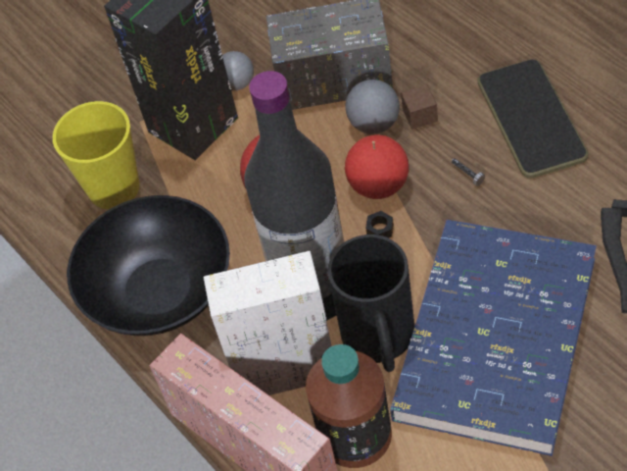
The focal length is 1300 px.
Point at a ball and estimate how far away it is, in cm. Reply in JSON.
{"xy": [372, 107], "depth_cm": 133.2}
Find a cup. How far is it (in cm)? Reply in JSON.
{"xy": [94, 140], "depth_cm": 135.5}
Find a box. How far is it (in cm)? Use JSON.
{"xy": [174, 70], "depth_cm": 127.8}
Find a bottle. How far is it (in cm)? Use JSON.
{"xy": [291, 185], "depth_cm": 108.8}
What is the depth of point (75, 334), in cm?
216.1
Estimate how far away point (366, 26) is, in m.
1.36
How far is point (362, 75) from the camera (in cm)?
137.7
